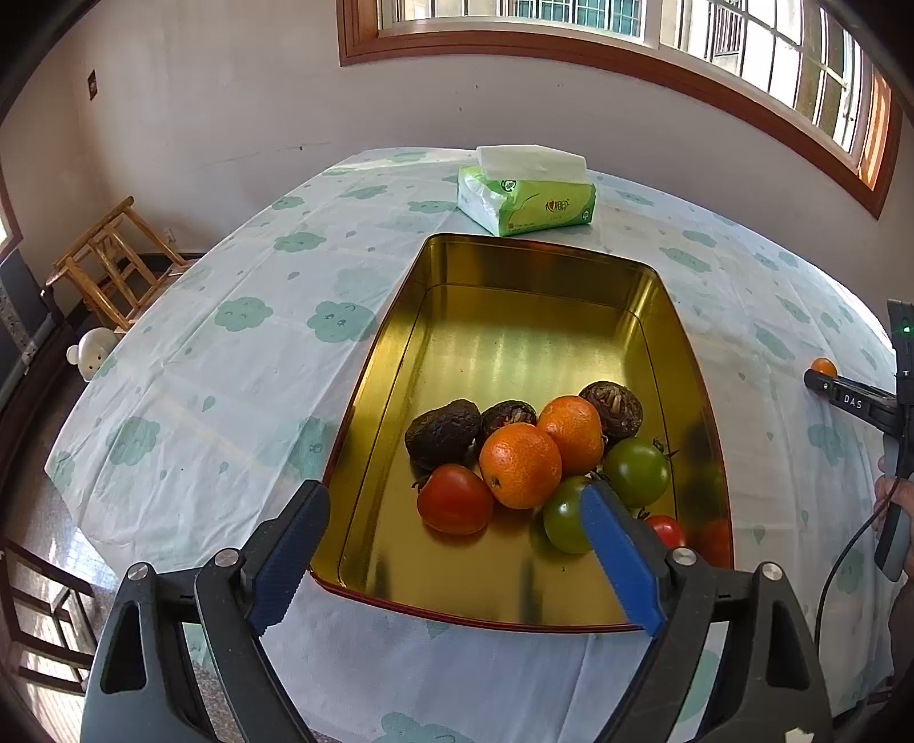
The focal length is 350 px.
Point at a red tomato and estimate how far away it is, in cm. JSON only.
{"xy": [455, 500], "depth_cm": 14.9}
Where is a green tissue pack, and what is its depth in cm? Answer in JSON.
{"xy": [526, 197], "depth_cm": 31.0}
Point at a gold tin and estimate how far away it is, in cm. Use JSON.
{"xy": [514, 331], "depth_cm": 24.9}
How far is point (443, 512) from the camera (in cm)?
14.9
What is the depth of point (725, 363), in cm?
23.5
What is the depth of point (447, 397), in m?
0.21
